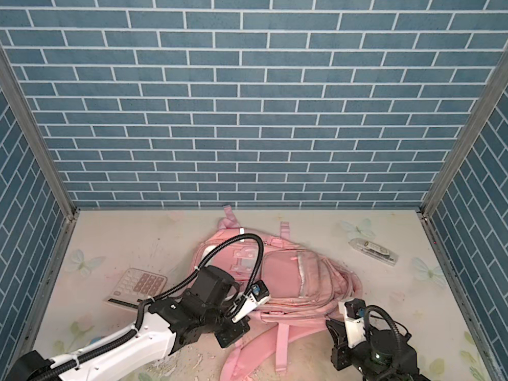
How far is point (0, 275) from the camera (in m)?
0.905
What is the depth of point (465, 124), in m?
1.035
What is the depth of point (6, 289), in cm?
93.5
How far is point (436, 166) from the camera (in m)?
1.154
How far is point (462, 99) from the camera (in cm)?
98.7
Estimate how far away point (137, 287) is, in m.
1.014
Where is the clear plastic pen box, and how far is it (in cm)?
(378, 252), 111.4 cm
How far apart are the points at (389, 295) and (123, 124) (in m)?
0.869
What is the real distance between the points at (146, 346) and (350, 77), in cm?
80.1
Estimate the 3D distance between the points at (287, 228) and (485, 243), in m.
0.537
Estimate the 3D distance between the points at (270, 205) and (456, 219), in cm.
56.8
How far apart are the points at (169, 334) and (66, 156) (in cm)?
77.9
